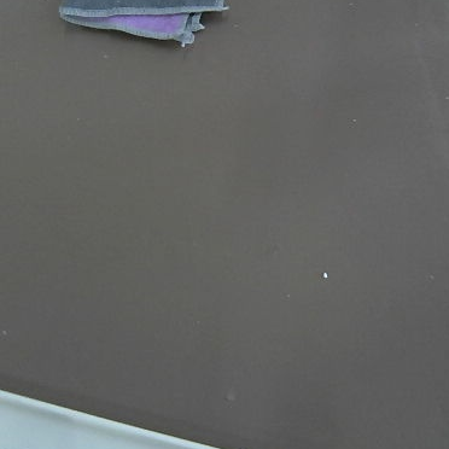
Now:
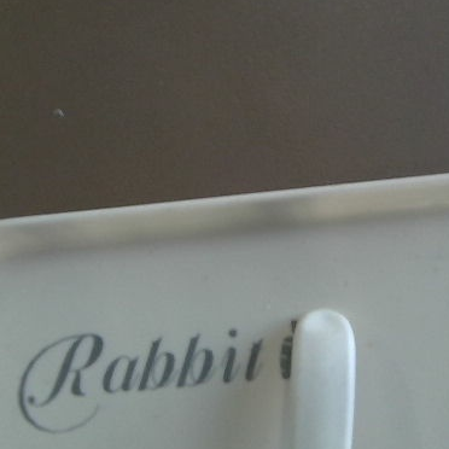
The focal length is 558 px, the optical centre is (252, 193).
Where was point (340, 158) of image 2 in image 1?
[102, 396]
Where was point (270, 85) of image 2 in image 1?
[86, 351]
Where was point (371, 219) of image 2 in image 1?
[100, 431]
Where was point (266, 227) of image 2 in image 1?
[59, 418]
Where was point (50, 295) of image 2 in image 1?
out of view
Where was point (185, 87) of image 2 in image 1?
[54, 339]
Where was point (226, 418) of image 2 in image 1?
out of view
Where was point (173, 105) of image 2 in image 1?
[47, 346]
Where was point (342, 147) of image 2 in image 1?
[104, 391]
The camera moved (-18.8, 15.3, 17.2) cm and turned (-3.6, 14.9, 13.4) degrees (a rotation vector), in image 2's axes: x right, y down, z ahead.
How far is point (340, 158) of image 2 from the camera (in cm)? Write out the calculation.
Match in image 1: (102, 396)
Lens distortion: small
Corrected for the turn = (102, 396) rotated by (3.6, -14.9, -13.4) degrees = (-8, 424)
Shift in x = -8 - 340 = -348 px
Pixels from centre = -8 - 252 = -260 px
Depth = (focal length × move right - pixels from centre × move ahead) / shift = (558 × (-18.8) - (-260) × 17.2) / (-348) = (-10490.4 - (-4472)) / (-348) = -6018.4 / (-348) = 17.3 cm
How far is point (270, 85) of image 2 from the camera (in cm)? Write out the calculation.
Match in image 1: (86, 351)
Lens distortion: small
Corrected for the turn = (86, 351) rotated by (3.6, -14.9, -13.4) degrees = (-39, 384)
Shift in x = -39 - 270 = -309 px
Pixels from centre = -39 - 252 = -291 px
Depth = (focal length × move right - pixels from centre × move ahead) / shift = (558 × (-18.8) - (-291) × 17.2) / (-309) = (-10490.4 - (-5005.2)) / (-309) = -5485.2 / (-309) = 17.8 cm
